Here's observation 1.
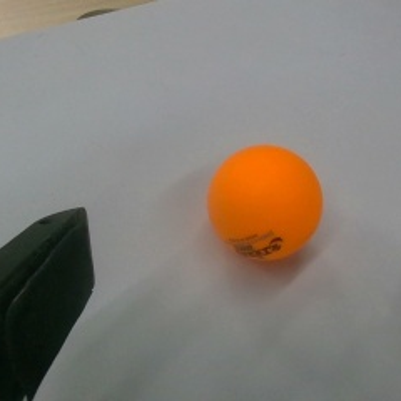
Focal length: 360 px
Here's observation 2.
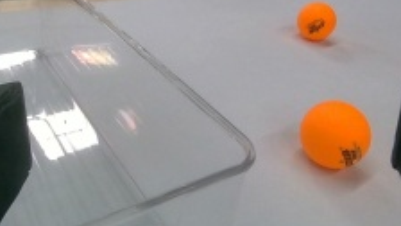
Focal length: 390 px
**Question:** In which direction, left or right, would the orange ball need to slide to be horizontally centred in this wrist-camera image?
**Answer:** Left.

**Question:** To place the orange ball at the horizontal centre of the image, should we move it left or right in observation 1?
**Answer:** Left.

